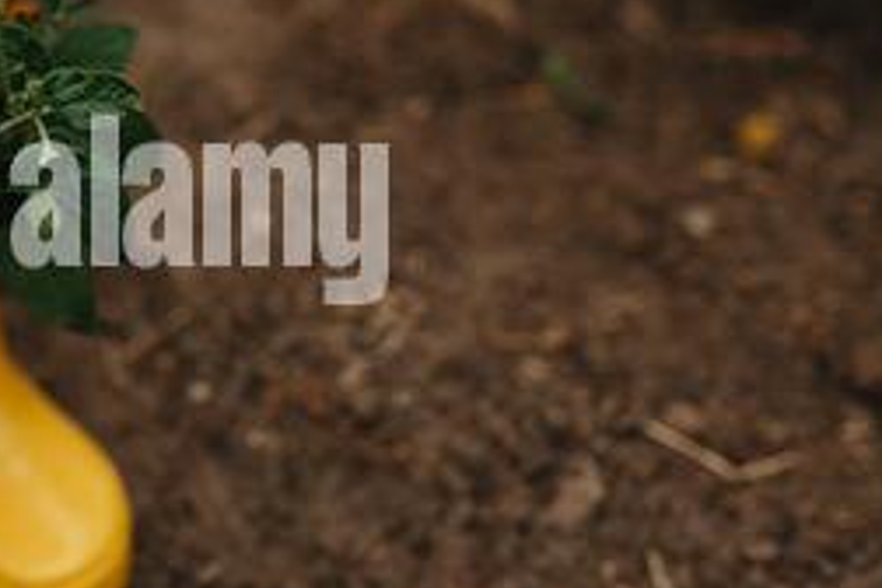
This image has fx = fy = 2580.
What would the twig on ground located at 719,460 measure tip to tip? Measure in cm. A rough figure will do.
6 centimetres
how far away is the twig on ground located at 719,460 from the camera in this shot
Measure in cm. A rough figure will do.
113 centimetres
